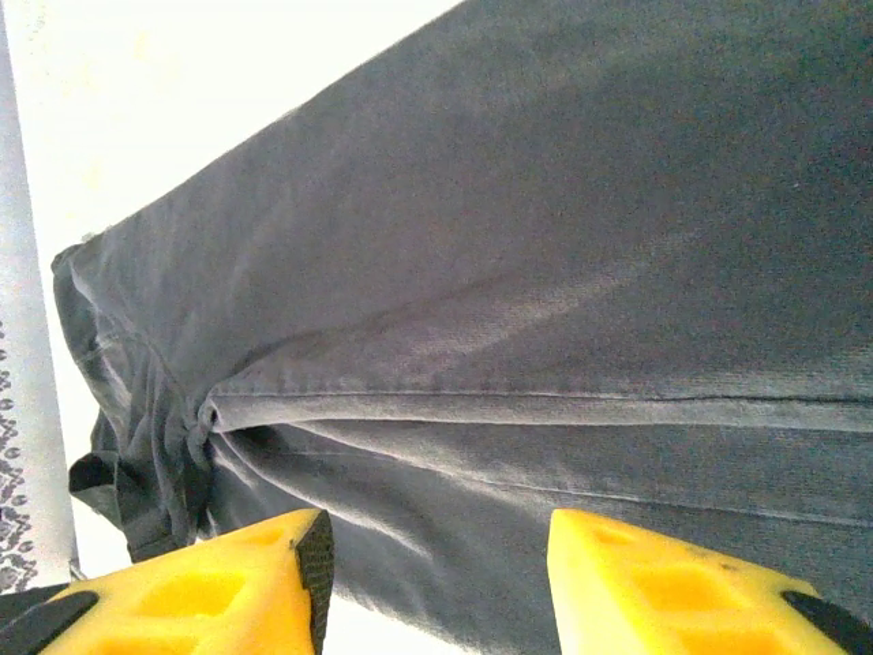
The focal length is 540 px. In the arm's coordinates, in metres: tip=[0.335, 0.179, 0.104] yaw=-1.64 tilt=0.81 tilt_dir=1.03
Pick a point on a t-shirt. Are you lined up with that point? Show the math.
T-shirt: at (546, 273)
Spot straight below the gripper: (647, 426)
Offset right in the image ≈ -0.034 m
Offset up in the image ≈ 0.046 m
Image right, in the arm's axes = (cos(yaw), sin(yaw)) = (cos(-1.64), sin(-1.64)) = (-0.069, -0.998)
Image up, in the arm's axes = (-sin(yaw), cos(yaw)) = (0.998, -0.069)
Move = offset right × image right + offset up × image up = -0.034 × (-0.069, -0.998) + 0.046 × (0.998, -0.069) = (0.048, 0.031) m
New position = tip + move = (0.335, 0.179) + (0.048, 0.031) = (0.383, 0.210) m
Distance to move = √(0.048² + 0.031²) = 0.057 m
Lined up (within 0.02 m)? 0.057 ≥ 0.02, so no
